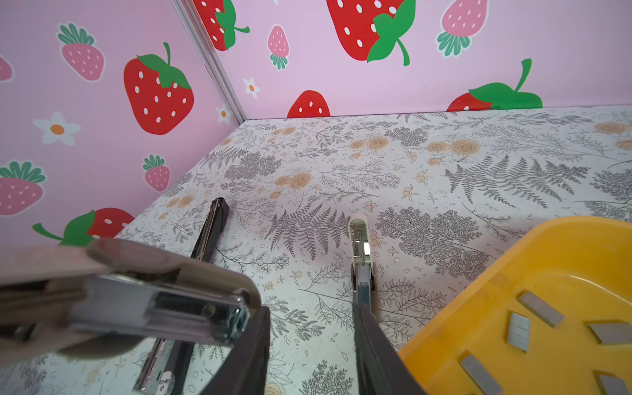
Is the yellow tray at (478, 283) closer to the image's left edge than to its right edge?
No.
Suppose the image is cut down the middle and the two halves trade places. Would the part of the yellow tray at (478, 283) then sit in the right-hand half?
No.
